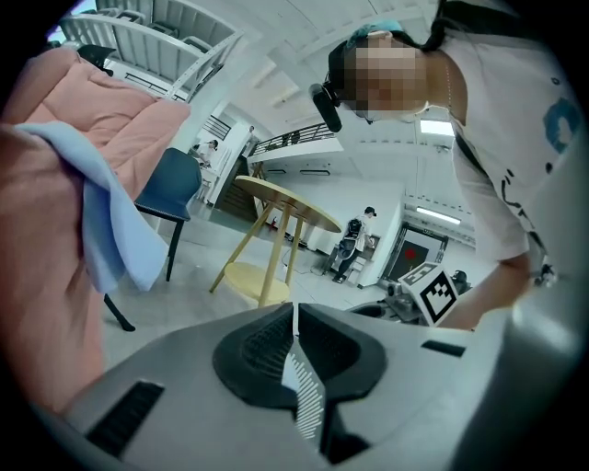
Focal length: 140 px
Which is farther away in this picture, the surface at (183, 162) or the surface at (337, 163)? The surface at (337, 163).
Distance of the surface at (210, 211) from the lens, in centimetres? 232 cm.
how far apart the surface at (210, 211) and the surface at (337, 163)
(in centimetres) 353 cm.
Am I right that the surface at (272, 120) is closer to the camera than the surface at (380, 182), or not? No.
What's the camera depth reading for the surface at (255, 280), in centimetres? 71 cm.
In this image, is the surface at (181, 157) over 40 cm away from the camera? Yes.
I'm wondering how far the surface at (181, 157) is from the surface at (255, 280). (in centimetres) 109 cm.
